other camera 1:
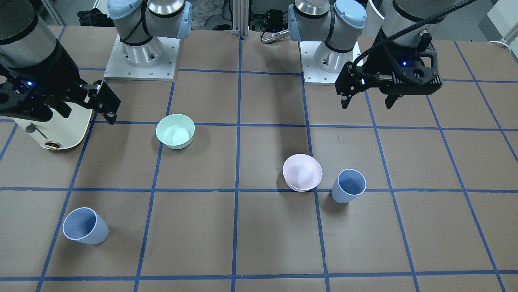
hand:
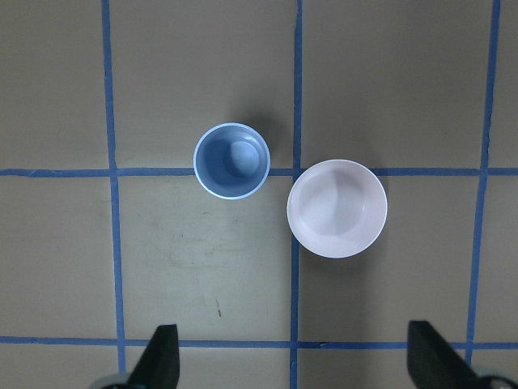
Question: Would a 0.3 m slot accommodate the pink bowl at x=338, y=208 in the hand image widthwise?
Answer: yes

